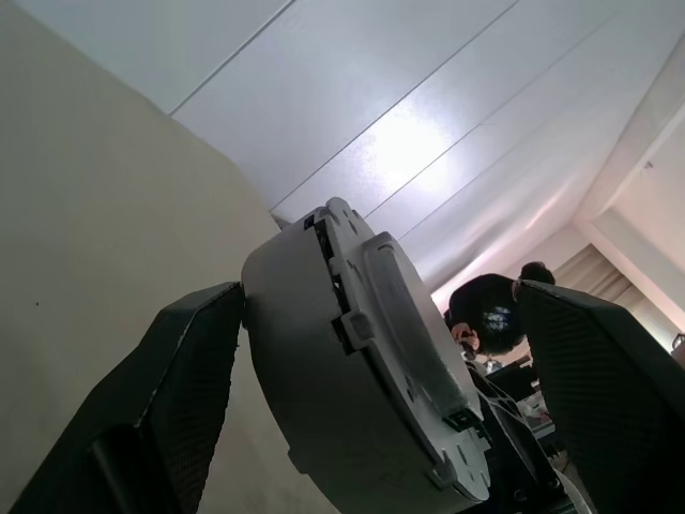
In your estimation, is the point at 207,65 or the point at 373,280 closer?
the point at 373,280

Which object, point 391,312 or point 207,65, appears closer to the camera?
point 391,312

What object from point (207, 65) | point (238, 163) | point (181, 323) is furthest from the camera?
point (238, 163)

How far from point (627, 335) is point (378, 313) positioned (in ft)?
0.15

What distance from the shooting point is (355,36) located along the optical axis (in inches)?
30.40

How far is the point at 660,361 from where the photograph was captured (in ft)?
0.21

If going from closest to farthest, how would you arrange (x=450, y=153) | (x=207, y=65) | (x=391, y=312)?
1. (x=391, y=312)
2. (x=207, y=65)
3. (x=450, y=153)

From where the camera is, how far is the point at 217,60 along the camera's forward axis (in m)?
0.66

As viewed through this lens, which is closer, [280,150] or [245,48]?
[245,48]

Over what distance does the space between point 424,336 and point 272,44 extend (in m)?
0.72

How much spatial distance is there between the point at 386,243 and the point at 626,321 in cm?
5.3

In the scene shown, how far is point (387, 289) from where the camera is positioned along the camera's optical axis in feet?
0.32

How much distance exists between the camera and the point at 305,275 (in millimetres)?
93

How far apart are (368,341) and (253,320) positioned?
31mm

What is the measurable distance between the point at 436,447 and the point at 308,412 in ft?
0.09

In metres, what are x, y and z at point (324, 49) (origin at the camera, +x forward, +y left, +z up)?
(0.758, 0.039, 0.378)

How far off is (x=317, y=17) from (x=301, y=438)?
2.494 ft

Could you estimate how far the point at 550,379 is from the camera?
0.284 ft

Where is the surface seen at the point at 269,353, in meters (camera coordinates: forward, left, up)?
(0.091, 0.017, -0.021)

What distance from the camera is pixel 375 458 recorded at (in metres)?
0.09

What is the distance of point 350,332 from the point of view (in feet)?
0.27

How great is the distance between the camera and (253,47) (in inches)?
26.84

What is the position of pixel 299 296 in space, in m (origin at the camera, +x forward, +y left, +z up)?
(0.091, 0.010, -0.008)
